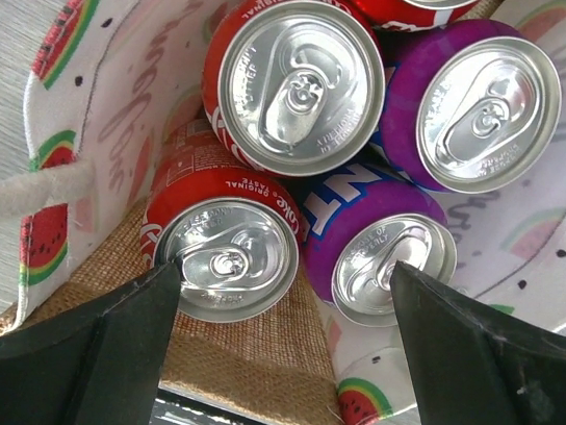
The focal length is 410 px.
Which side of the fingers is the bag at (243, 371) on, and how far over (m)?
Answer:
left 0.015
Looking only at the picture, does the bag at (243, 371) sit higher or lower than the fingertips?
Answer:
lower
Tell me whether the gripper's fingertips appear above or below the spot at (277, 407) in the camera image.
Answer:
above
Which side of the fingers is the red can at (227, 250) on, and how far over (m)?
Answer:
left 0.020
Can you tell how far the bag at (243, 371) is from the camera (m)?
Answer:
0.153
